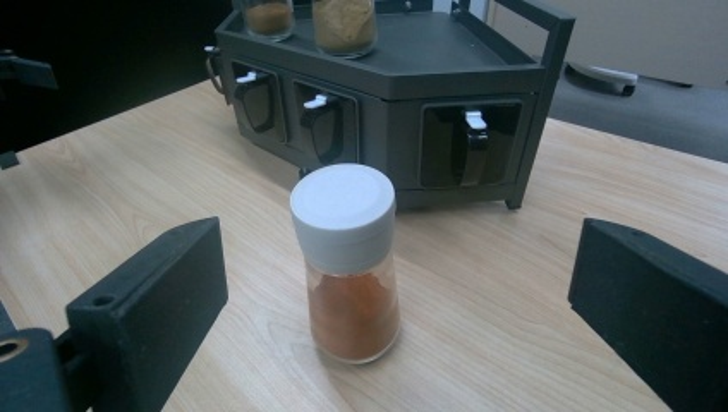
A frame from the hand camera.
### Estimate the distance from the camera to the spot at pixel [430, 157]. Roughly is fine.
36 cm.

### whats closer to the camera the spot at pixel [28, 199] or the spot at pixel [181, 282]
The spot at pixel [181, 282].

### Can you tell how far the spot at pixel [483, 333] is from the camera? Roughly is fine.
31 cm.

### Need to know the nearer one: the spot at pixel [182, 253] or the spot at pixel [667, 153].
The spot at pixel [182, 253].

